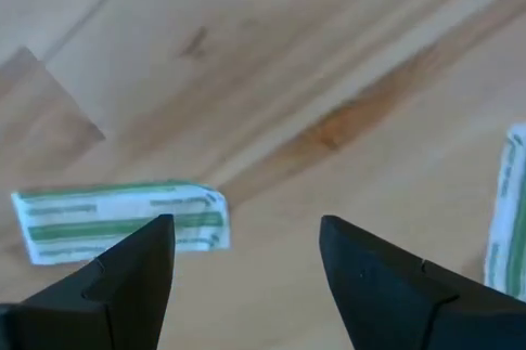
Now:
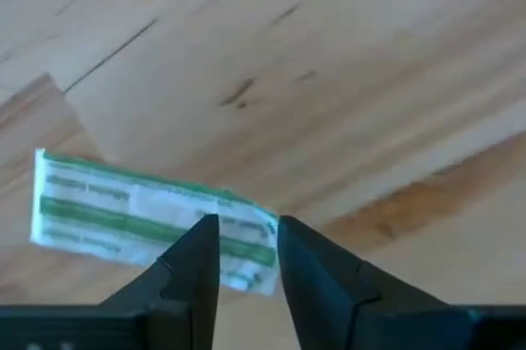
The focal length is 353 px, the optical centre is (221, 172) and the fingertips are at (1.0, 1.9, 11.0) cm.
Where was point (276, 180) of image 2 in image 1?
[237, 113]
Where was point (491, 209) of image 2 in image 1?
[407, 116]
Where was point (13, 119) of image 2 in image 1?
[0, 91]
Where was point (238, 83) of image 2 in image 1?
[192, 35]
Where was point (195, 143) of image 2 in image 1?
[164, 92]
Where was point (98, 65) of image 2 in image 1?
[70, 33]
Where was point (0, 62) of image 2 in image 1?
out of view
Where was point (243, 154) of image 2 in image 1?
[206, 95]
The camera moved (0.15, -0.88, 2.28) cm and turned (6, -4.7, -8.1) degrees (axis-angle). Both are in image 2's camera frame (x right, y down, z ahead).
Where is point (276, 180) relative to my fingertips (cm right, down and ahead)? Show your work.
In image 1: (237, 113)
Lens distortion: small
Without the rotation = (237, 113) rotated by (-6, 4.7, 8.1) degrees = (271, 155)
Shift in y = 155 - 180 = -25 px
Pixels from centre = 155 - 172 = -17 px
Depth = (focal length * move down - pixels from centre * move ahead) / shift = (353 * (-0.88) - (-17) * 2.28) / (-25) = (-310.64 - (-38.76)) / (-25) = -271.88 / (-25) = 10.9 cm
Right of the camera = (x - centre x) * depth / focal length = (276 - 221) * 10.9 / 353 = 1.7 cm
Down from the camera = (y - centre y) * depth / focal length = (180 - 172) * 10.9 / 353 = 0.2 cm
From the fingertips = (right, down, depth) - fingertips = (1.7, 0.2, 10.9) - (1.0, 1.9, 11.0) = (0.7, -1.7, -0.1) cm
Between the fingers? maybe
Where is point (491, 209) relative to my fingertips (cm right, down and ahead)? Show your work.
In image 1: (407, 116)
Lens distortion: small
Without the rotation = (407, 116) rotated by (-6, 4.7, 8.1) degrees = (448, 181)
Shift in x = 448 - 491 = -43 px
Pixels from centre = 448 - 221 = 227 px
Depth = (focal length * move right - pixels from centre * move ahead) / shift = (353 * 0.15 - 227 * 2.28) / (-43) = (52.95 - 517.56) / (-43) = -464.61 / (-43) = 10.8 cm
Right of the camera ~ 8.4 cm
Down from the camera ~ 1.2 cm
From the fingertips = (right, down, depth) - fingertips = (8.4, 1.2, 10.8) - (1.0, 1.9, 11.0) = (7.4, -0.7, -0.2) cm
Between the fingers? no
